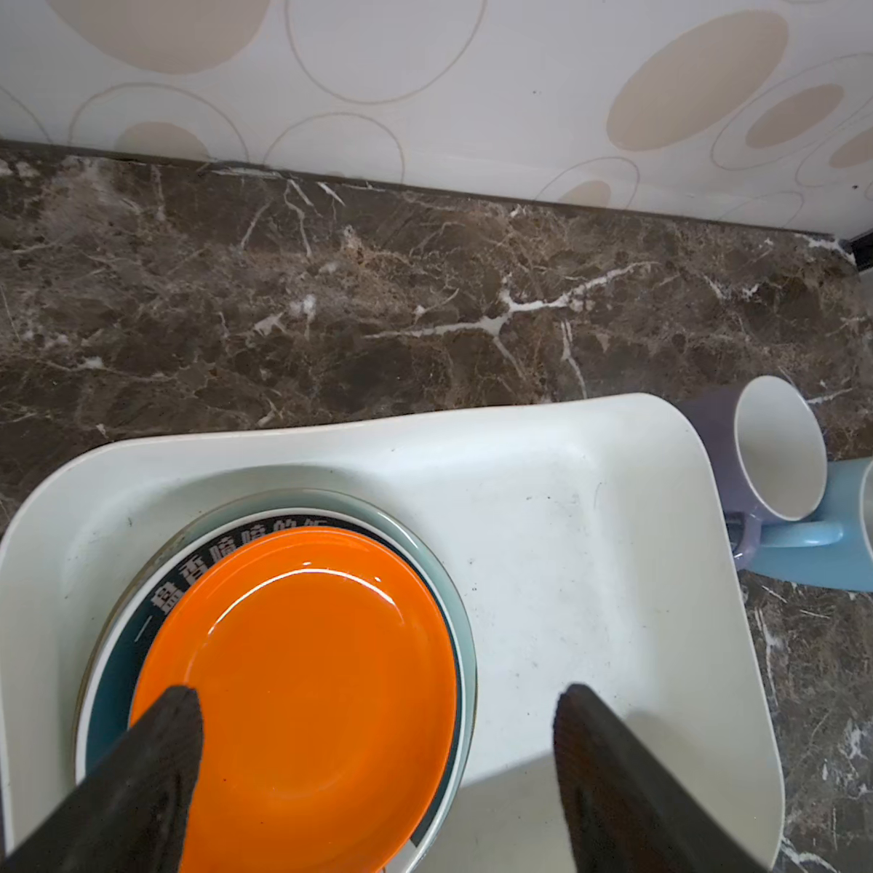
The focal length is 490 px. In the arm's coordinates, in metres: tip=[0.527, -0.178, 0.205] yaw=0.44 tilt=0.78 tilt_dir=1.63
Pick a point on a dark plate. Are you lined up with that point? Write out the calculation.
Dark plate: pixel (227, 548)
Going straight down, the gripper lands at: (262, 630)
Offset right in the image ≈ -0.019 m
Offset up in the image ≈ 0.035 m
Image right, in the arm's axes = (cos(yaw), sin(yaw)) = (cos(0.44), sin(0.44)) = (0.905, 0.426)
Image up, in the arm's axes = (-sin(yaw), cos(yaw)) = (-0.426, 0.905)
Move = offset right · image right + offset up · image up = -0.019 · (0.905, 0.426) + 0.035 · (-0.426, 0.905) = (-0.032, 0.024) m
Goal = tip + move = (0.527, -0.178) + (-0.032, 0.024) = (0.495, -0.154) m
Distance to move = √((-0.032)² + 0.024²) = 0.040 m
Lined up (within 0.02 m)? 0.040 ≥ 0.02, so no
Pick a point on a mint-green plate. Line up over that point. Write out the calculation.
Mint-green plate: pixel (421, 551)
Going straight down, the gripper lands at: (262, 630)
Offset right in the image ≈ 0.090 m
Offset up in the image ≈ 0.035 m
Image right, in the arm's axes = (cos(yaw), sin(yaw)) = (cos(0.44), sin(0.44)) = (0.905, 0.426)
Image up, in the arm's axes = (-sin(yaw), cos(yaw)) = (-0.426, 0.905)
Move = offset right · image right + offset up · image up = 0.090 · (0.905, 0.426) + 0.035 · (-0.426, 0.905) = (0.067, 0.070) m
Goal = tip + move = (0.527, -0.178) + (0.067, 0.070) = (0.594, -0.108) m
Distance to move = √(0.067² + 0.070²) = 0.097 m
Lined up before the move (within 0.02 m)? 0.097 ≥ 0.02, so no
